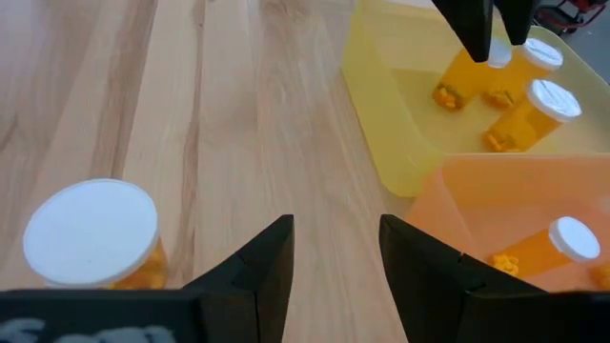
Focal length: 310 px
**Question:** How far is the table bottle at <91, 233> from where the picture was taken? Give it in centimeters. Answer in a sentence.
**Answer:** The table bottle at <91, 233> appears at a camera distance of 11.9 centimetres.

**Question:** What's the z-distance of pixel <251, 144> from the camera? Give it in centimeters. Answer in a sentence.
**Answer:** The distance between the lens and pixel <251, 144> is 24.5 centimetres.

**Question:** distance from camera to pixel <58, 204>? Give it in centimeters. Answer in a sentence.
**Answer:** Pixel <58, 204> has a depth from the camera of 12.3 centimetres.

